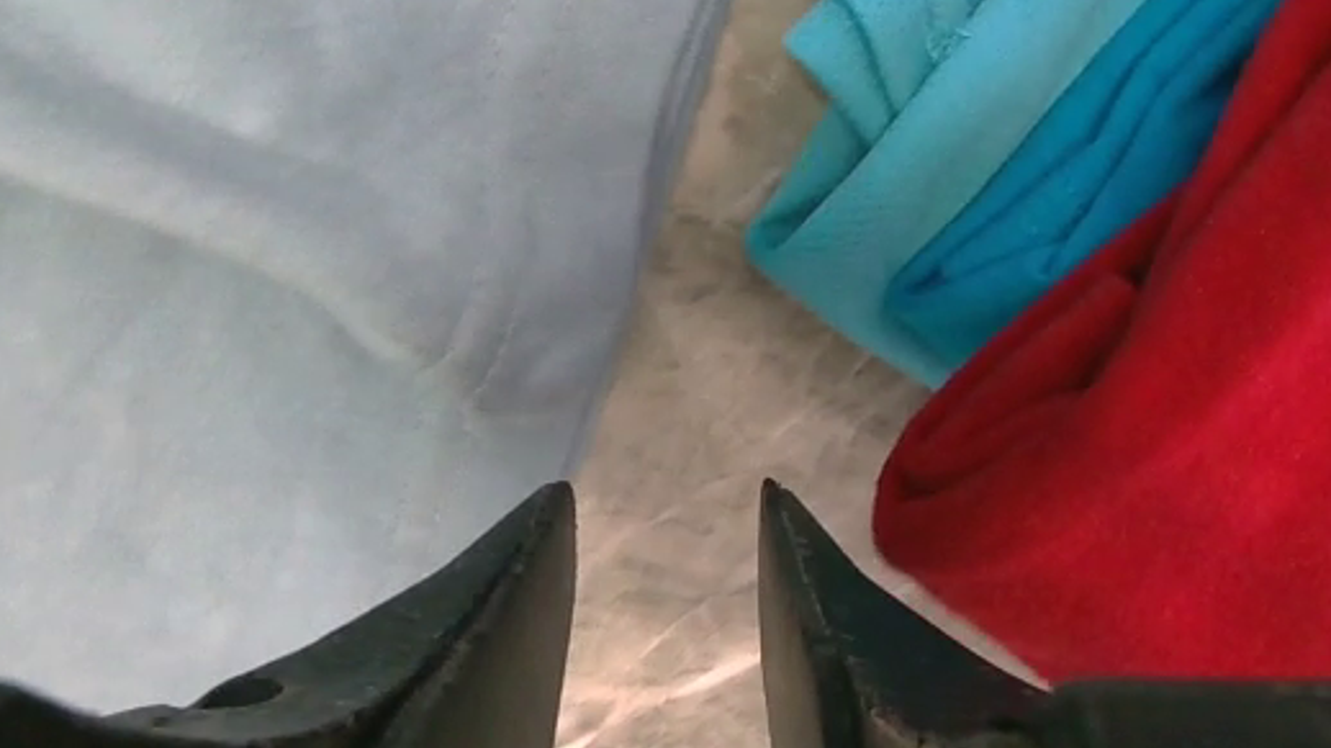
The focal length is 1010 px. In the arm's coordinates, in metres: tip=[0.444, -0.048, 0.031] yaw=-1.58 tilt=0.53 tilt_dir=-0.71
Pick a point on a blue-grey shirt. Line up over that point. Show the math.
Blue-grey shirt: at (191, 158)
Going straight down, the gripper lands at: (628, 449)
Offset right in the image ≈ -0.054 m
Offset up in the image ≈ 0.055 m
Image right, in the arm's axes = (cos(yaw), sin(yaw)) = (cos(-1.58), sin(-1.58)) = (-0.009, -1.000)
Image up, in the arm's axes = (-sin(yaw), cos(yaw)) = (1.000, -0.009)
Move = offset right × image right + offset up × image up = -0.054 × (-0.009, -1.000) + 0.055 × (1.000, -0.009) = (0.055, 0.054) m
New position = tip + move = (0.444, -0.048) + (0.055, 0.054) = (0.499, 0.006) m
Length of the move = √(0.055² + 0.054²) = 0.077 m
Lined up before the move (within 0.02 m)? 0.077 ≥ 0.02, so no
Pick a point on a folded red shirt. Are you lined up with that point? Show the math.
Folded red shirt: at (1244, 415)
Going straight down, the gripper lands at: (628, 449)
Offset right in the image ≈ 0.051 m
Offset up in the image ≈ 0.031 m
Image right, in the arm's axes = (cos(yaw), sin(yaw)) = (cos(-1.58), sin(-1.58)) = (-0.009, -1.000)
Image up, in the arm's axes = (-sin(yaw), cos(yaw)) = (1.000, -0.009)
Move = offset right × image right + offset up × image up = 0.051 × (-0.009, -1.000) + 0.031 × (1.000, -0.009) = (0.031, -0.051) m
New position = tip + move = (0.444, -0.048) + (0.031, -0.051) = (0.475, -0.099) m
Length of the move = √(0.031² + (-0.051)²) = 0.060 m
Lined up (within 0.02 m)? 0.060 ≥ 0.02, so no
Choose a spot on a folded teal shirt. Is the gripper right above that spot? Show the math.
Folded teal shirt: at (1013, 55)
Going straight down, the gripper lands at: (628, 449)
Offset right in the image ≈ 0.048 m
Offset up in the image ≈ 0.061 m
Image right, in the arm's axes = (cos(yaw), sin(yaw)) = (cos(-1.58), sin(-1.58)) = (-0.009, -1.000)
Image up, in the arm's axes = (-sin(yaw), cos(yaw)) = (1.000, -0.009)
Move = offset right × image right + offset up × image up = 0.048 × (-0.009, -1.000) + 0.061 × (1.000, -0.009) = (0.061, -0.049) m
New position = tip + move = (0.444, -0.048) + (0.061, -0.049) = (0.505, -0.097) m
Length of the move = √(0.061² + (-0.049)²) = 0.078 m
Lined up (within 0.02 m)? 0.078 ≥ 0.02, so no
